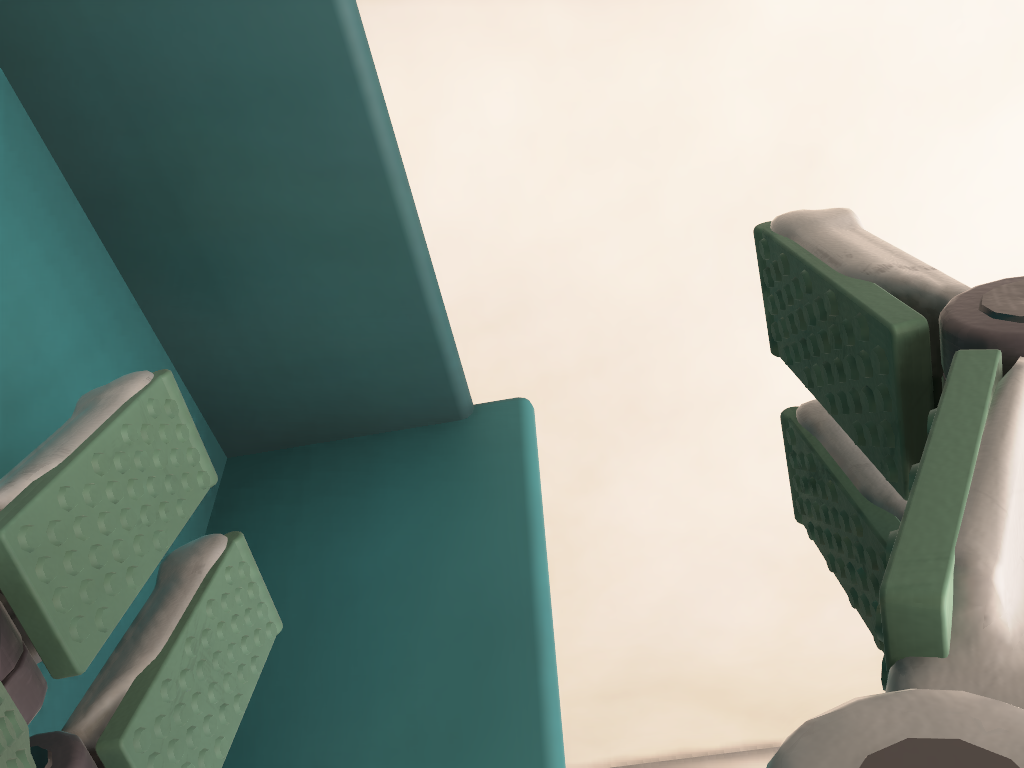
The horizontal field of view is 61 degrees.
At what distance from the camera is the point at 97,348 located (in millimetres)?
184

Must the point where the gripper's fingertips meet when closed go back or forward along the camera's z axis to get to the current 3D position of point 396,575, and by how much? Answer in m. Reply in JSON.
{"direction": "forward", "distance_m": 0.069}

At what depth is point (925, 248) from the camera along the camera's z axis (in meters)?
0.838

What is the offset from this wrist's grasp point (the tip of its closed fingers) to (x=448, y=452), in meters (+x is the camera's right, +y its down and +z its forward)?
(-0.014, 0.005, 0.096)

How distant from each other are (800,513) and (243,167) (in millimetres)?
130

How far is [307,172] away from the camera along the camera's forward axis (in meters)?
0.184

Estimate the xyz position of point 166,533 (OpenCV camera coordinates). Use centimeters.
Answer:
(-4.9, 2.1, 12.1)

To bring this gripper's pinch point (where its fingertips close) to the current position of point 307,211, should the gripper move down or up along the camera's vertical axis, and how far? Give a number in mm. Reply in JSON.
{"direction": "up", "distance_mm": 51}

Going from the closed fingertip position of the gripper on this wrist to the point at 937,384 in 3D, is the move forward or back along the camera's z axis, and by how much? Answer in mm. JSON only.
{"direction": "back", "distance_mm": 38}

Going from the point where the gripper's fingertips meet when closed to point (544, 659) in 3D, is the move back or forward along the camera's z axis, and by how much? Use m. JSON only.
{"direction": "forward", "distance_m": 0.047}

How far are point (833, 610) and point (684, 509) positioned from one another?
338 mm

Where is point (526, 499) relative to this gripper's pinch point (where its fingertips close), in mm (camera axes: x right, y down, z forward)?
(6, 15, 79)

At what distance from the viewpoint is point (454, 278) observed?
2.754 feet

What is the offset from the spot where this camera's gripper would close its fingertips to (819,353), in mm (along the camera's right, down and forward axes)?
(41, -17, -22)

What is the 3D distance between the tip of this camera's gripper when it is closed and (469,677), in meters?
0.066

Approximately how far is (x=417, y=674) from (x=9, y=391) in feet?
0.310

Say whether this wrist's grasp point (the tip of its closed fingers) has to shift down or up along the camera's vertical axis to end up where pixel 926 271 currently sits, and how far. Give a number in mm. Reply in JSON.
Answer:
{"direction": "up", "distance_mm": 25}

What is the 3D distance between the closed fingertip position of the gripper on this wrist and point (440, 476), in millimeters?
92

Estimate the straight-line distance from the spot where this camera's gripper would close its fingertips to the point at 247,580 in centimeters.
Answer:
4.7

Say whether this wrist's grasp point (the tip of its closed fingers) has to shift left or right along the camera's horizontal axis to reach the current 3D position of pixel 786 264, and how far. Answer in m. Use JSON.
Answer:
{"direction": "right", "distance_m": 0.038}
